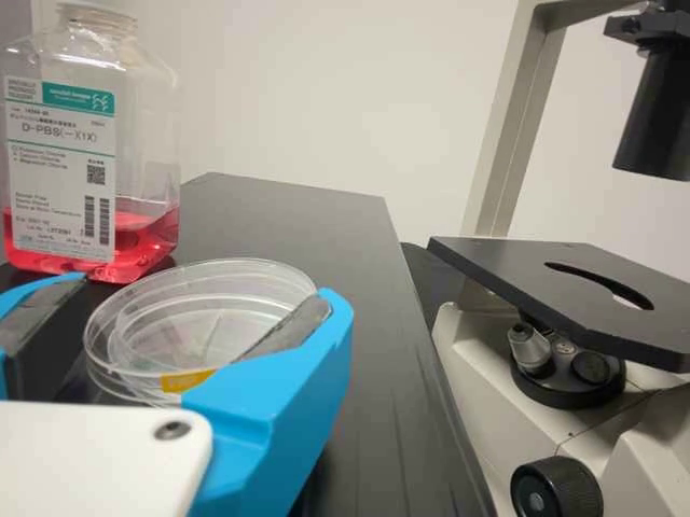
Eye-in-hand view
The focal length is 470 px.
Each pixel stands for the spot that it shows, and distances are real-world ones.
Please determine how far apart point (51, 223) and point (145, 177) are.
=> Point (145, 177) lies at a distance from point (51, 223) of about 54 millimeters.
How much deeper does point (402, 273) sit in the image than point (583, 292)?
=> Subtracting the depth of point (583, 292) from that of point (402, 273) gives 55 millimeters.
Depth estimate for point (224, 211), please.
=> From the lens, point (224, 211) is about 453 millimeters away.
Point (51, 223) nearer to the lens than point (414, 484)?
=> no
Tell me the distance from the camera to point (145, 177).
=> Relative to the camera, point (145, 177) sits at a depth of 262 millimeters.
